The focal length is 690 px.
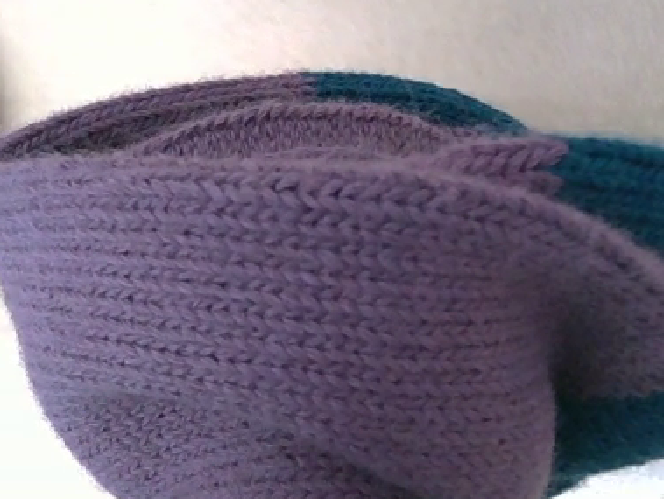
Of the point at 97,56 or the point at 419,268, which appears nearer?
the point at 419,268

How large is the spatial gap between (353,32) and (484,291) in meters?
0.101

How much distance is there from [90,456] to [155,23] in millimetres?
124

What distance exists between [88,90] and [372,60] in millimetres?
81

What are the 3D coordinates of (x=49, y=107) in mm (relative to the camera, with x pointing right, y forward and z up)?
(-76, 188, 38)

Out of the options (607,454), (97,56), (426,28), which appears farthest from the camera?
(97,56)

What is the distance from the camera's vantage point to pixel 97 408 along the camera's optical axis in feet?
0.214

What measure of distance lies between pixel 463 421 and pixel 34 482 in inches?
8.07

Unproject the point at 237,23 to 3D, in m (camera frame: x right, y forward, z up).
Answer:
(-0.021, 0.156, 0.050)

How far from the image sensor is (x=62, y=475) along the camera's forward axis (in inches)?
8.26

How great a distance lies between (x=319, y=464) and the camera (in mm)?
55

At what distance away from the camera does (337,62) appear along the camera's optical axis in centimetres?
14.5

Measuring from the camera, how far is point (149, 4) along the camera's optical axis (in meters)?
0.167

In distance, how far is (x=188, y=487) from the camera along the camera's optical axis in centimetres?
6.1

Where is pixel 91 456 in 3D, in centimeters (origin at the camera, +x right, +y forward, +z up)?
(-2.4, 6.8, -2.1)

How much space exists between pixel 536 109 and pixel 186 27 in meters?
0.083

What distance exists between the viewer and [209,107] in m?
0.070

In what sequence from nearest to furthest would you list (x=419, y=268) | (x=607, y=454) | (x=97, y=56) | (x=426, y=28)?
(x=419, y=268) → (x=607, y=454) → (x=426, y=28) → (x=97, y=56)

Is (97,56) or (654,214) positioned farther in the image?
(97,56)

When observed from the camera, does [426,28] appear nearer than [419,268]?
No

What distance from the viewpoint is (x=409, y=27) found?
137 millimetres

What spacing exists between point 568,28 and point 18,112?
0.147 m

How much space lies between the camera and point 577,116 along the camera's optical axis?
12.4cm
